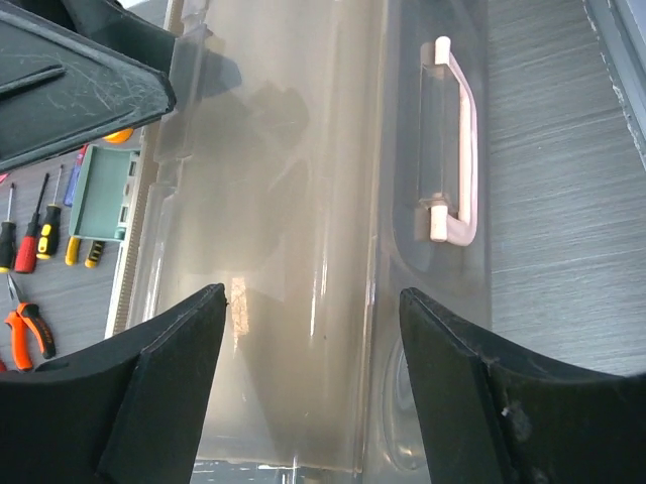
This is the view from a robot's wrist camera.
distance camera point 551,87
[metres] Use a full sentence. The camera sees point 551,87 at a depth of 0.423 metres.
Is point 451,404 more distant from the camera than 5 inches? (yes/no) no
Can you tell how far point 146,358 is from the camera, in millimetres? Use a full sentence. Relative to the camera, point 146,358 sits at a depth of 82 millimetres.
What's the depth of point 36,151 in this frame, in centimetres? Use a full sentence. The z-distance from the camera to point 36,151 is 14.1 centimetres.
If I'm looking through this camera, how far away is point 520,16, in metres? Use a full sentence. The depth of point 520,16 is 0.451 metres.
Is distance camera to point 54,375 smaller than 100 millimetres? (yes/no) yes
